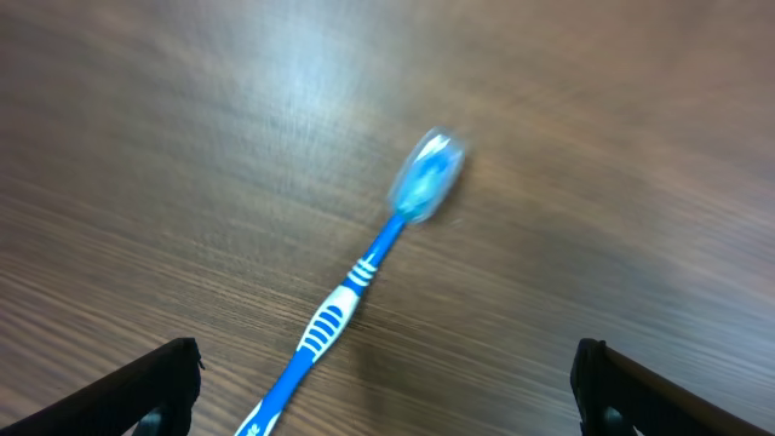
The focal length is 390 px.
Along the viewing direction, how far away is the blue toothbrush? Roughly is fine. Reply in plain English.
From the look of it, the blue toothbrush is 145 millimeters from the camera.

